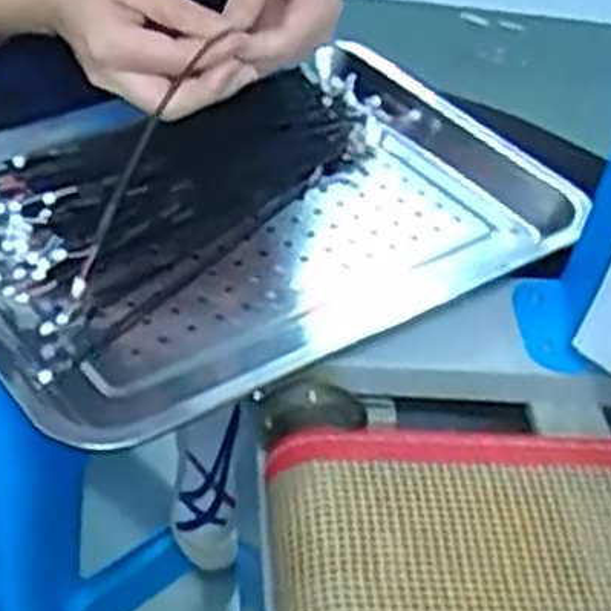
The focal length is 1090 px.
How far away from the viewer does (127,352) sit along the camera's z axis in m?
0.609

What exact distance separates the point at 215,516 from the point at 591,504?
51.6cm

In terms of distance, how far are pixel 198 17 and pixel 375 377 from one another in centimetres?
23.5

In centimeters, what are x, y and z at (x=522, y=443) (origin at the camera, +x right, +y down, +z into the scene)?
(11.9, 7.6, 60.5)

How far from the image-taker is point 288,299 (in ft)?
2.175

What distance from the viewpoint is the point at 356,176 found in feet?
2.496

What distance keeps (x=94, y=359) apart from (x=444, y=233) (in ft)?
0.824

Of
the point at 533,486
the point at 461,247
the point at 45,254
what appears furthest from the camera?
the point at 461,247

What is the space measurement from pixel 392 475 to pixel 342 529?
0.042 m

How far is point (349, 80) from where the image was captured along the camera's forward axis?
0.806 metres

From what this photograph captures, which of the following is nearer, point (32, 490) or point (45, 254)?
point (45, 254)

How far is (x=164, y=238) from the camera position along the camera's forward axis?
68.7cm

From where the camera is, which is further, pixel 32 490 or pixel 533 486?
pixel 32 490

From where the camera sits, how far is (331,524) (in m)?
0.558

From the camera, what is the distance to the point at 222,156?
745mm

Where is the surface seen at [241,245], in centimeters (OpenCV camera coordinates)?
(-4.1, -3.7, 69.5)

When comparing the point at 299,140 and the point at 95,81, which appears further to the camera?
the point at 299,140

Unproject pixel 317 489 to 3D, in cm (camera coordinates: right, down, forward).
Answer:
(0.6, 9.7, 57.1)

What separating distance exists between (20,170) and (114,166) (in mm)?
59

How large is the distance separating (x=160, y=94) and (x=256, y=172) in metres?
0.115

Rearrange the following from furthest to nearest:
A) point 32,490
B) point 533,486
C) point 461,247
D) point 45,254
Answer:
point 32,490
point 461,247
point 45,254
point 533,486

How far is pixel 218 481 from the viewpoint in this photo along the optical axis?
101.6 cm

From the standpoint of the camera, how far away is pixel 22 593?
3.316ft
